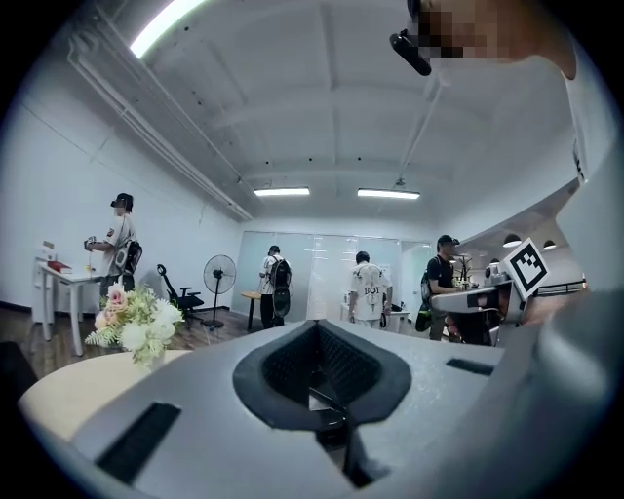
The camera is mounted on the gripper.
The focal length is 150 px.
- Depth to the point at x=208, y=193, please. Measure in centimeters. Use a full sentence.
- The distance from the camera to the point at x=208, y=193 is 316.7 centimeters.
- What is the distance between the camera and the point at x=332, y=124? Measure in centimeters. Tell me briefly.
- The point at x=332, y=124 sits 216.7 centimeters from the camera.
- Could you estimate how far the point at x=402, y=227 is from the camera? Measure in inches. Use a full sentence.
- The range from the camera to the point at x=402, y=227 is 152.8 inches.
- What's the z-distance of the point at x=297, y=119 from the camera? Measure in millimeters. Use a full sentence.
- The range from the camera to the point at x=297, y=119 is 2202 millimeters.
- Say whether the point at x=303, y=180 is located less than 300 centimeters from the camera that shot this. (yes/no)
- No.
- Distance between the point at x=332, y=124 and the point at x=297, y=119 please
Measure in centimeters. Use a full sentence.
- The actual distance between the point at x=332, y=124 and the point at x=297, y=119 is close to 66.0 centimeters.
